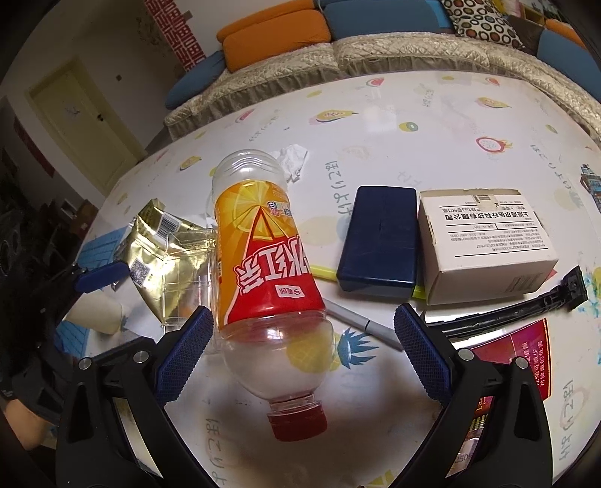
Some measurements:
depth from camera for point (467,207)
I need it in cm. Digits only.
11.8

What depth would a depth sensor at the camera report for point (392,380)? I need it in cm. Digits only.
11.9

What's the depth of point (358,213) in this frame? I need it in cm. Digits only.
16.8

